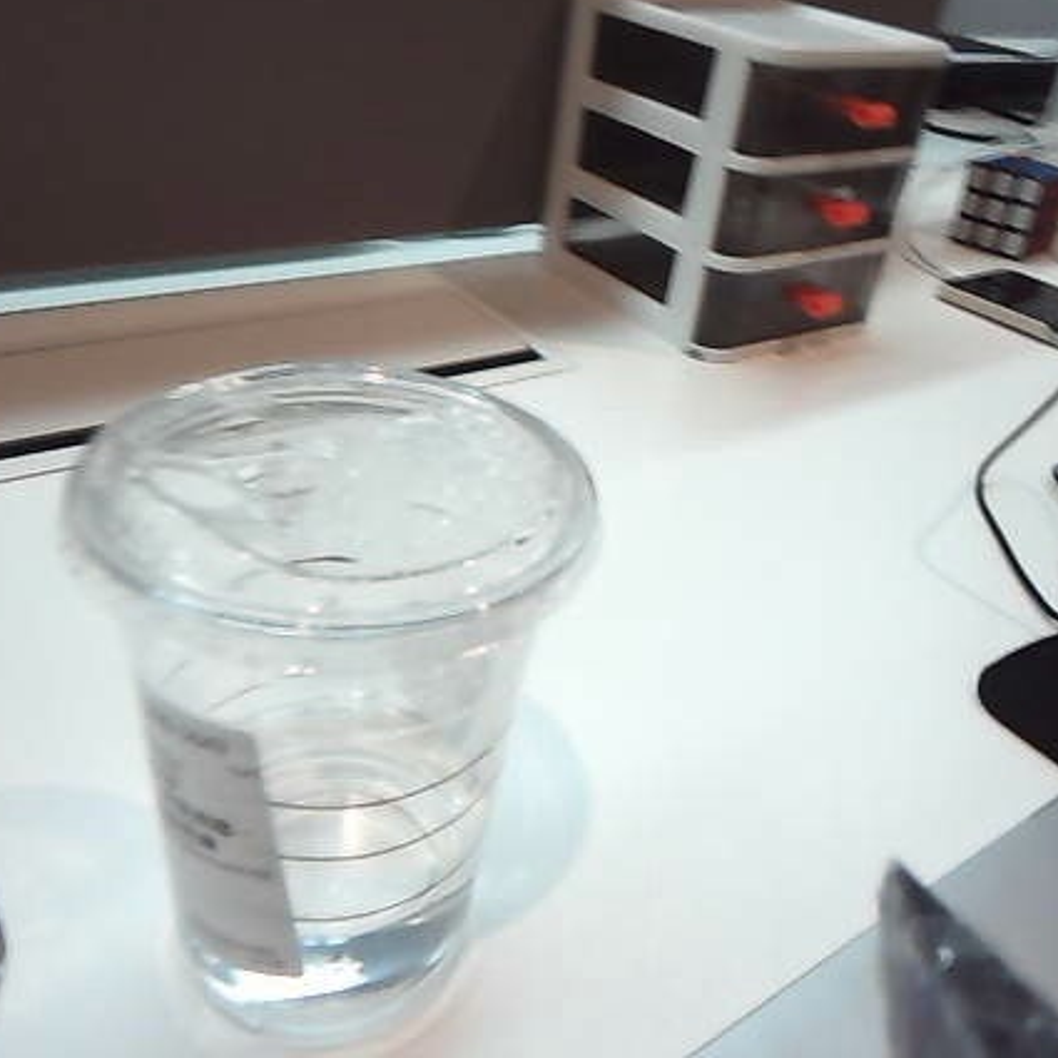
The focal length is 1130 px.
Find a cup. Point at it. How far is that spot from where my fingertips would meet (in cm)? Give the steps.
Where the fingertips would meet: at (433, 916), depth ≈ 9.5 cm
Cup: at (324, 670), depth ≈ 18.1 cm
Ahead = object depth − fingertip depth = 18.1 − 9.5 = 8.6 cm
Right of the fingertips ≈ -2.6 cm
Down from the fingertips ≈ -0.5 cm
Total distance = √(ahead² + right² + down²) = √(8.6² + (-2.6)² + (-0.5)²) = 9.0 cm
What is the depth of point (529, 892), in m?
0.281
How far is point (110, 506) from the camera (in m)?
0.191
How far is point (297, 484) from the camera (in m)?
0.204
